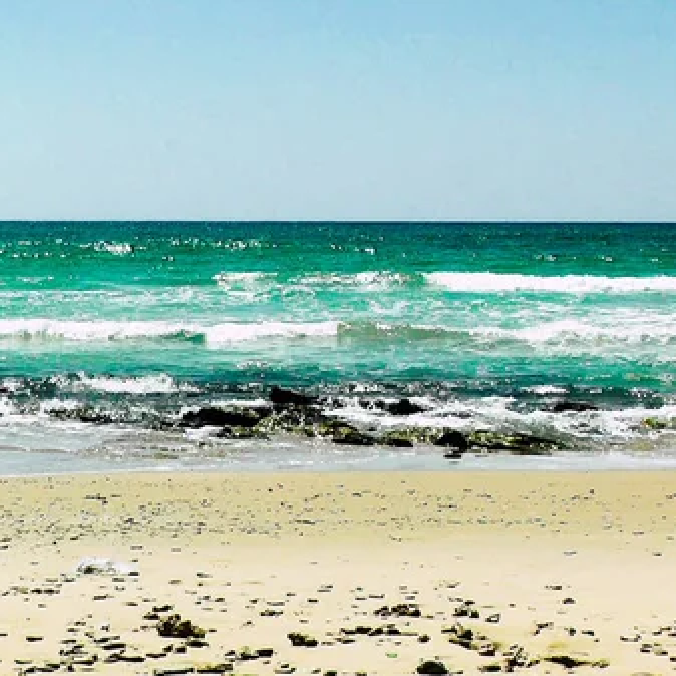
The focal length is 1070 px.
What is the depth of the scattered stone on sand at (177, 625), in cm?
496.5
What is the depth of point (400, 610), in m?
5.395
